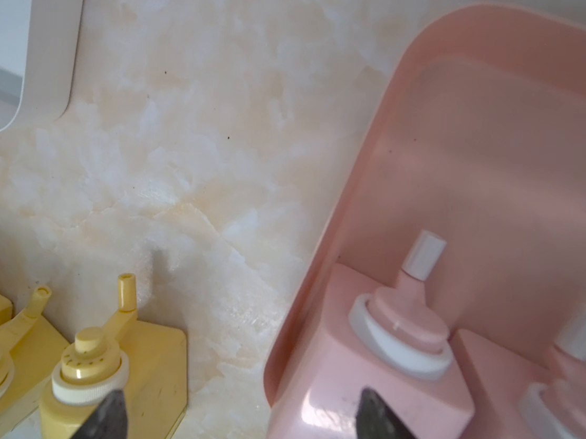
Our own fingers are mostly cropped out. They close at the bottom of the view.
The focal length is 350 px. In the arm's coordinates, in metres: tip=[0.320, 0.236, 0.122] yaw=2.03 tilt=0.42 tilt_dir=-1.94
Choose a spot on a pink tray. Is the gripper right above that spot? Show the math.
Pink tray: at (568, 129)
Where the gripper would land: (301, 279)
Error right in the image ≈ 0.111 m
Error up in the image ≈ 0.074 m
Image right, in the arm's axes = (cos(yaw), sin(yaw)) = (cos(2.03), sin(2.03)) = (-0.443, 0.896)
Image up, in the arm's axes = (-sin(yaw), cos(yaw)) = (-0.896, -0.443)
Move = error right × image right + error up × image up = 0.111 × (-0.443, 0.896) + 0.074 × (-0.896, -0.443) = (-0.115, 0.067) m
Goal = tip + move = (0.320, 0.236) + (-0.115, 0.067) = (0.205, 0.303) m
Length of the move = √((-0.115)² + 0.067²) = 0.133 m
Lined up (within 0.02 m)? 0.133 ≥ 0.02, so no
